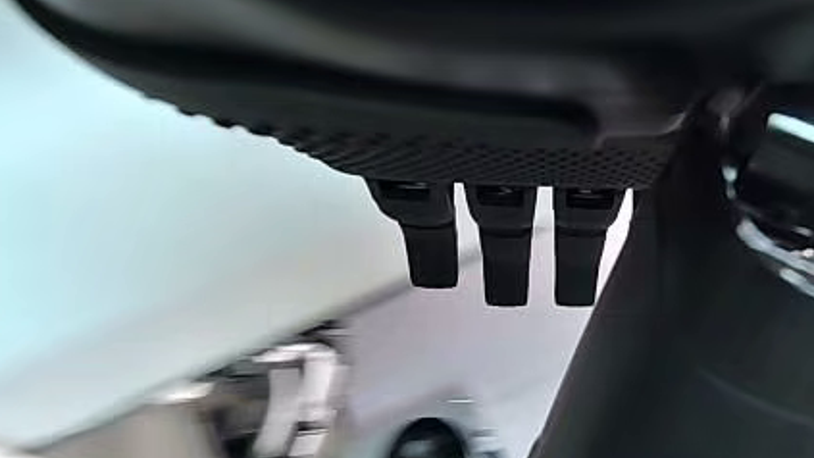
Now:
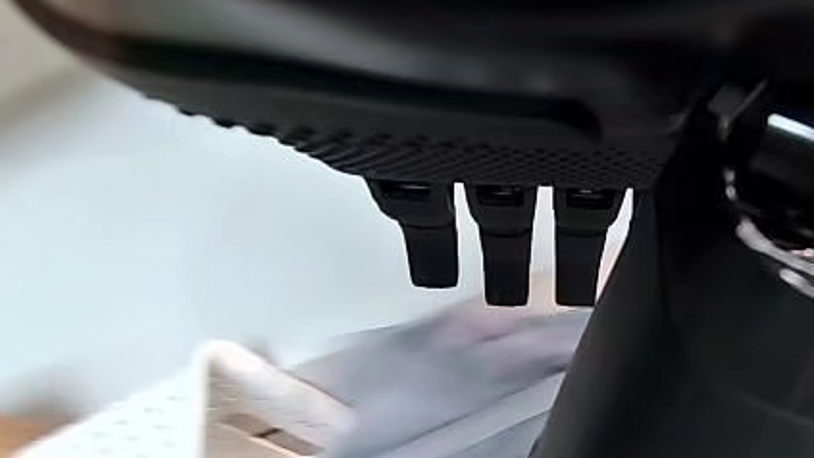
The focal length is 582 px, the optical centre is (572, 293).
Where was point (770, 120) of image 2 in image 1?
on the gripper
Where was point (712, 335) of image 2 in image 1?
on the gripper
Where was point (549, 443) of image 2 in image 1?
on the gripper
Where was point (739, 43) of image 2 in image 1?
on the gripper
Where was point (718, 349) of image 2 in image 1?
on the gripper
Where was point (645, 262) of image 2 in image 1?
on the gripper
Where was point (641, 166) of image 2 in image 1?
on the gripper
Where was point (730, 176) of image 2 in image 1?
on the gripper
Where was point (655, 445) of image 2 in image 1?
on the gripper
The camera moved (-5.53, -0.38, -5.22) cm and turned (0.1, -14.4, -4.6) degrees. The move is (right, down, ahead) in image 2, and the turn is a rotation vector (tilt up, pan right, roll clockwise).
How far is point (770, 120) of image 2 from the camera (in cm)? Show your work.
Match in image 1: it moves with the camera, so can't triangulate
Estimated depth: about 6.3 cm
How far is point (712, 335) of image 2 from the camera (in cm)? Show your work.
Match in image 1: it moves with the camera, so can't triangulate
Estimated depth: about 7.2 cm
